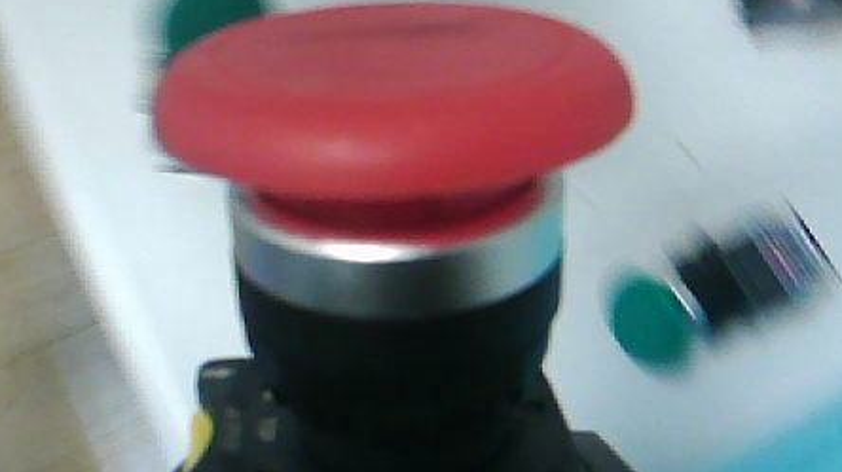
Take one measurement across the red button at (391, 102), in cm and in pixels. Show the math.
Physical span ≈ 3.9 cm
Opposite edges: (156, 117), (629, 88)
Apparent span = sqrt((629 - 156)^2 + (117 - 88)^2) = 474 px
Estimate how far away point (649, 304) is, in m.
0.328
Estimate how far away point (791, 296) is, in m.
0.338
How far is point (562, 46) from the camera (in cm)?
7.9
